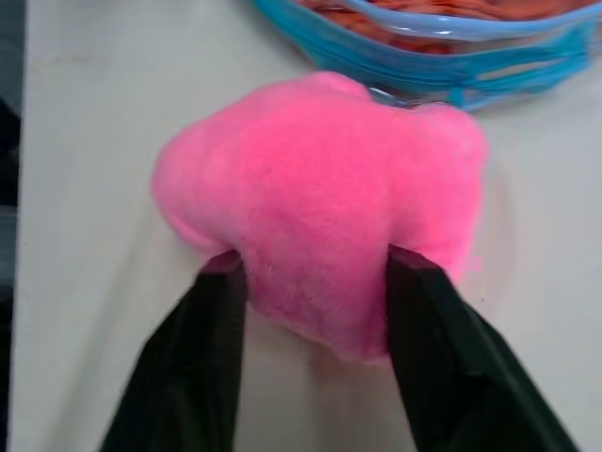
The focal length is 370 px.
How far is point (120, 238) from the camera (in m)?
0.15
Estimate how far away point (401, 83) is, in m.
0.15
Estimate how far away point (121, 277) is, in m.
0.14
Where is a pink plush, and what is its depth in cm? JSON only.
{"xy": [320, 198], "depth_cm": 8.0}
